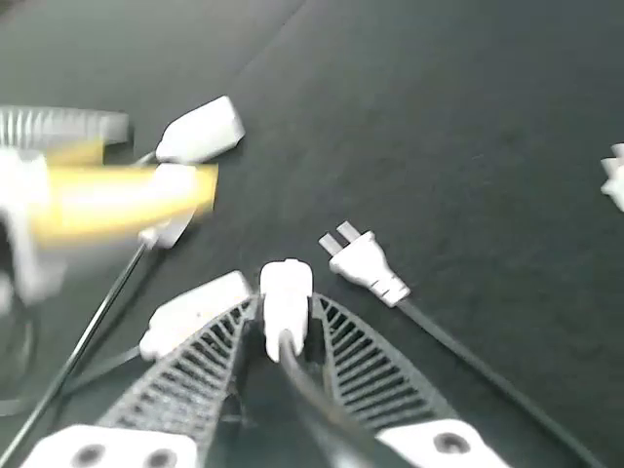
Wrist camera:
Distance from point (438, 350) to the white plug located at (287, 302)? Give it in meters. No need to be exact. I'd say 0.10 m.
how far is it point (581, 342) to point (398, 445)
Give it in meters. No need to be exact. Around 0.15 m.
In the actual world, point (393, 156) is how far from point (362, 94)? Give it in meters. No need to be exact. Estimated: 0.06 m.
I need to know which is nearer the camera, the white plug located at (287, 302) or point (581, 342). The white plug located at (287, 302) is in front.
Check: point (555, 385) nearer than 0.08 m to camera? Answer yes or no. No.
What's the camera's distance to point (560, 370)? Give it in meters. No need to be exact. 0.18 m.
